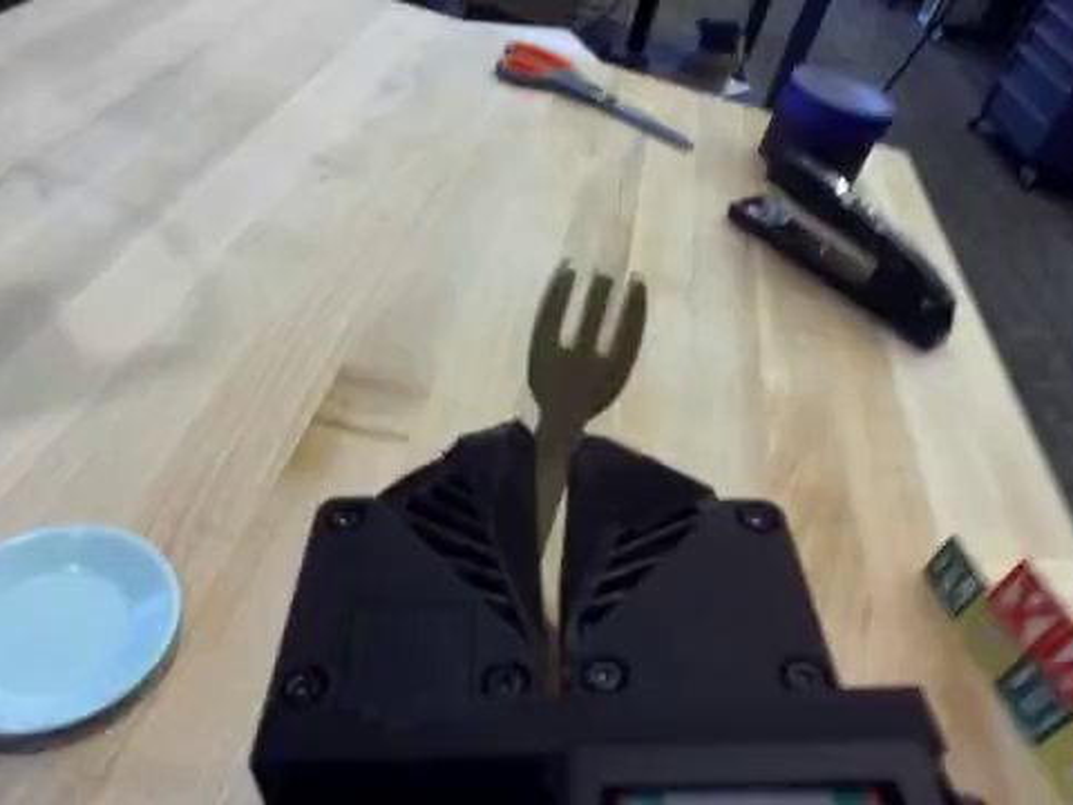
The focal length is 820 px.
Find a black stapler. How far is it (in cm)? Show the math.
Pixel: (814, 222)
Endpoints: (771, 189), (953, 311)
Apparent size = √((953 − 771)² + (311 − 189)²) = 219 px
Physical size ≈ 15.8 cm
Distance = focal length × physical size / apparent size = 820 × 15.8 / 219 = 59.2 cm
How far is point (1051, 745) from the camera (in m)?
0.33
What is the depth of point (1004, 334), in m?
2.46
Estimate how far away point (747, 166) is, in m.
0.72
